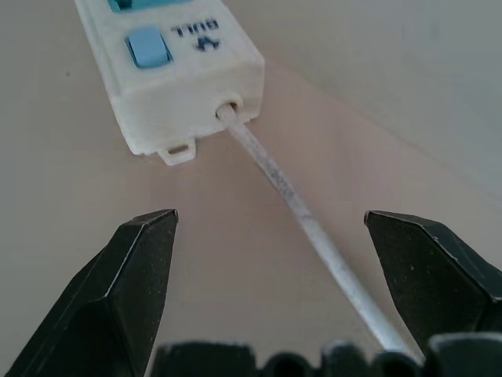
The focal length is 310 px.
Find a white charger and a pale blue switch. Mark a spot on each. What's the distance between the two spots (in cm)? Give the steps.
White charger: pixel (176, 59), depth: about 12.9 cm
Pale blue switch: pixel (150, 53), depth: about 12.5 cm
Gap in the image plane: about 1.0 cm
Depth gap = 12.9 - 12.5 = 0.4 cm
Distance = sqrt(gap in the image plane^2 + depth gap^2) = sqrt(1.0^2 + 0.4^2) = 1.1 cm
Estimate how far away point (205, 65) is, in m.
0.128
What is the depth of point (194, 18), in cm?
14.6
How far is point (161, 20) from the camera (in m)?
0.143
